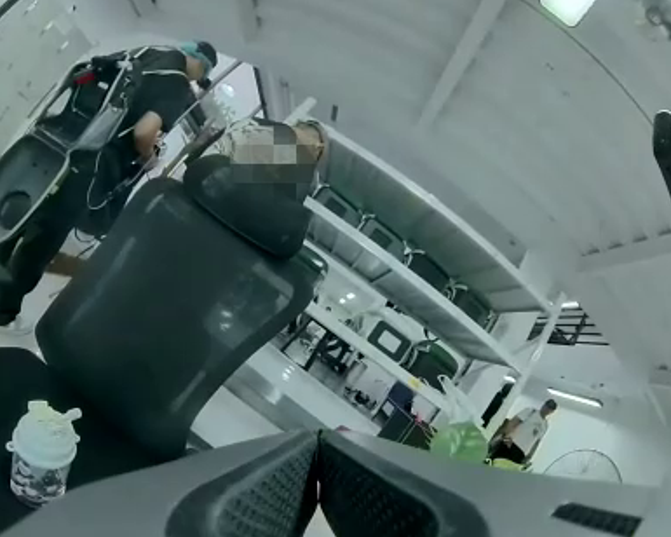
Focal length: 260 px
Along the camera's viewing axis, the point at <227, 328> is 21 inches out.
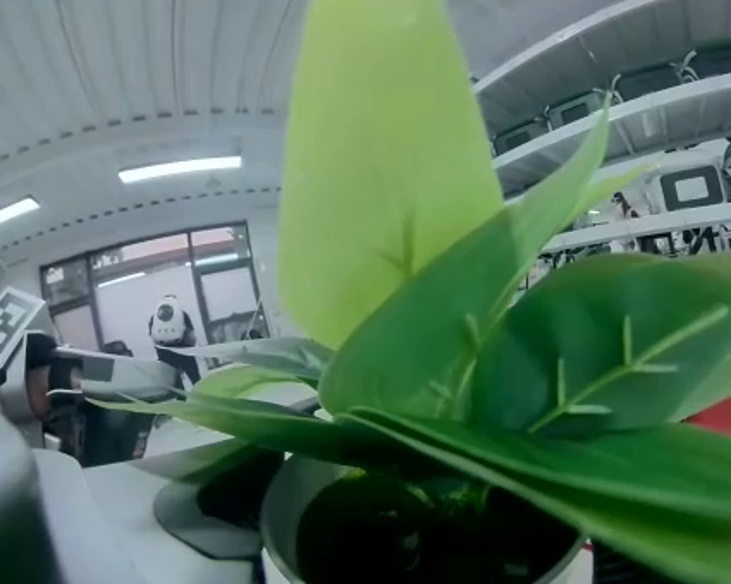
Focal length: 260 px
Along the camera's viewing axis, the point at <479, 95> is 43 inches out.
